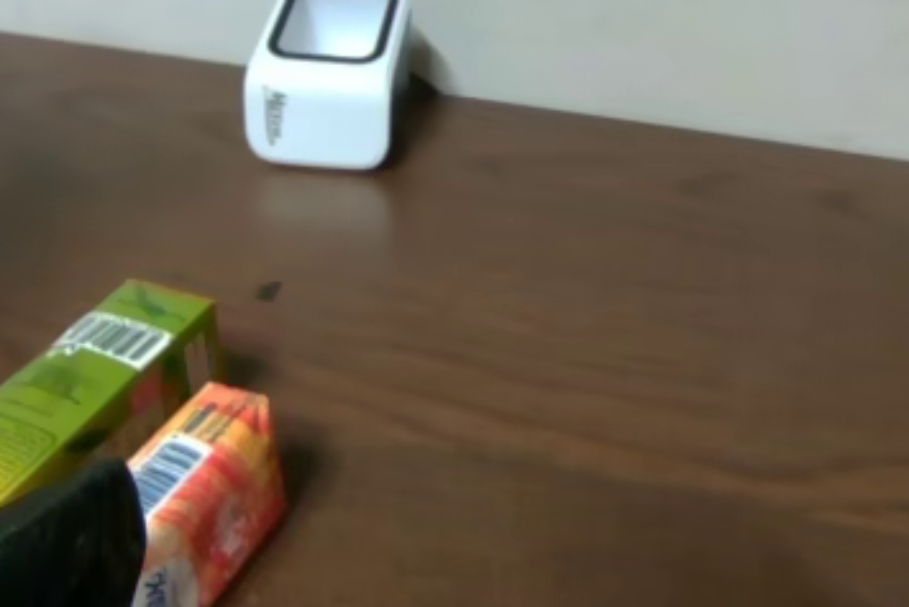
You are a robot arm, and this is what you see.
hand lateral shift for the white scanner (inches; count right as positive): -5.2
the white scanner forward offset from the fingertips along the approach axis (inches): 15.8
